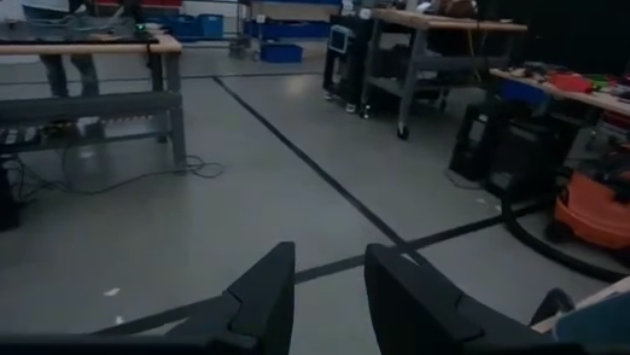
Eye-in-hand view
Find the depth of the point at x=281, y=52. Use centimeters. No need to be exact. It's about 568 cm away.
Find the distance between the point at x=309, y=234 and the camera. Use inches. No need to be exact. 86 in from the camera.
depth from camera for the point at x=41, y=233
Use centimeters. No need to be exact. About 190 cm from the camera.
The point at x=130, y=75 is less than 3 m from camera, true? No.
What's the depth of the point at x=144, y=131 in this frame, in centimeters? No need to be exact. It's 260 cm away.
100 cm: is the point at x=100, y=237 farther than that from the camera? Yes.
